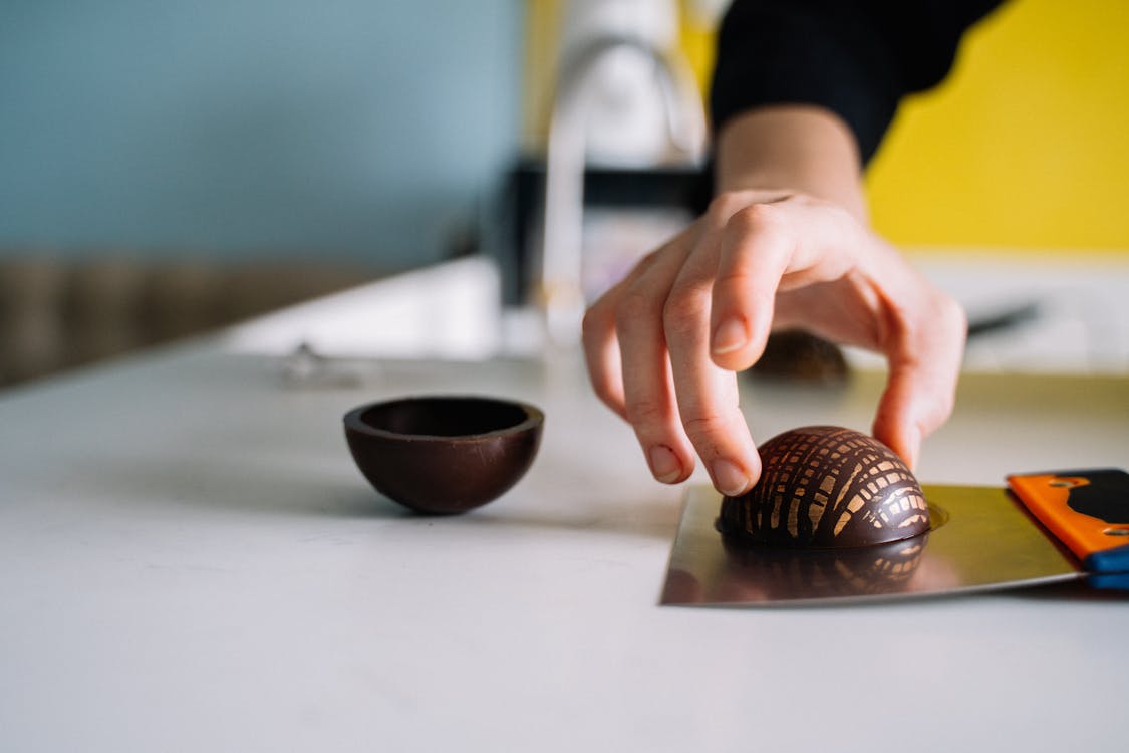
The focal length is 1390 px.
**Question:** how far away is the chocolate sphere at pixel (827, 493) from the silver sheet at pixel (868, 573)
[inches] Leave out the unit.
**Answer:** 1.3

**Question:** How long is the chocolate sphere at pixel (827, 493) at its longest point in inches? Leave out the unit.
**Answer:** 2.6

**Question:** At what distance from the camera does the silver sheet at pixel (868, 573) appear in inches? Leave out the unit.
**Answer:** 17.7

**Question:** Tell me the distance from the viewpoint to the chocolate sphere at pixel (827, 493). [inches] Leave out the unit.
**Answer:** 18.5

